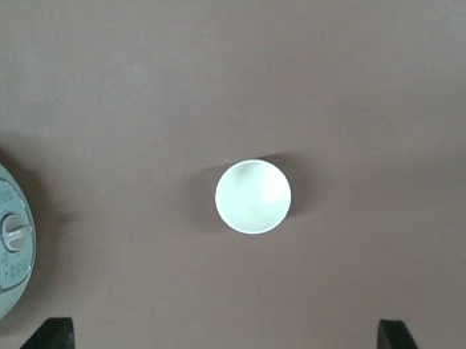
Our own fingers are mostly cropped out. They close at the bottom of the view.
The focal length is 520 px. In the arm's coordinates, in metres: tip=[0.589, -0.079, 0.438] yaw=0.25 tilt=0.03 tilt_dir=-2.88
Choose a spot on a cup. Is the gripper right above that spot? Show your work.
Cup: pixel (251, 193)
Going straight down, the gripper lands at: (259, 177)
Error right in the image ≈ -0.011 m
Error up in the image ≈ -0.018 m
Image right, in the arm's axes = (cos(yaw), sin(yaw)) = (cos(0.25), sin(0.25)) = (0.969, 0.247)
Image up, in the arm's axes = (-sin(yaw), cos(yaw)) = (-0.247, 0.969)
Move = error right · image right + error up · image up = -0.011 · (0.969, 0.247) + (-0.018) · (-0.247, 0.969) = (-0.006, -0.020) m
Goal = tip + move = (0.589, -0.079) + (-0.006, -0.020) = (0.583, -0.099) m
Length of the move = √((-0.006)² + (-0.020)²) = 0.021 m
Lined up (within 0.02 m)? 0.021 ≥ 0.02, so no
